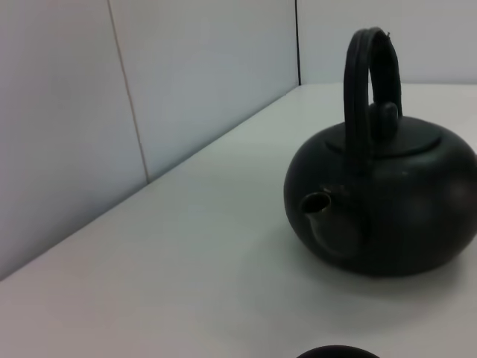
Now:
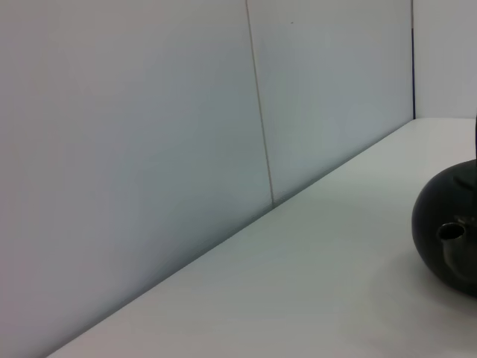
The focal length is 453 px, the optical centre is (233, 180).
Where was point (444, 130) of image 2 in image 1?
[327, 96]
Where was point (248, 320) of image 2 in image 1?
[100, 320]
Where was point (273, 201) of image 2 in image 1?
[148, 175]
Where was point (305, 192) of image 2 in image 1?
[183, 165]
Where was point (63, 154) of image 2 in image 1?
out of view
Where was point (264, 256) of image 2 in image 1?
[129, 241]
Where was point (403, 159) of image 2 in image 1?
[286, 127]
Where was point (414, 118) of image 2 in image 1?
[299, 84]
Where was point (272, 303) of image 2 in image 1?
[131, 297]
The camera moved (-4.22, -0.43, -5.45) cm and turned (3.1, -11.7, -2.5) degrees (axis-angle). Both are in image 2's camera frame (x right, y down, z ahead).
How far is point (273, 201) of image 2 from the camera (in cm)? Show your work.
Match in image 1: (148, 175)
Lens distortion: small
Without the rotation = (148, 175) rotated by (-3.1, 11.7, 2.5) degrees = (241, 198)
Parallax in x = 241 − 273 = -32 px
Pixels from centre = 241 − 233 = 8 px
Depth = (focal length × move right − pixels from centre × move ahead) ÷ parallax = (453 × (-4.22) − 8 × (-5.45)) ÷ (-32) = (-1911.66 − (-43.6)) ÷ (-32) = -1868.06 ÷ (-32) = 58.4 cm
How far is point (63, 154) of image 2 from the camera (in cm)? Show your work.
Match in image 1: out of view, so can't triangulate
Depth ≈ 37.4 cm
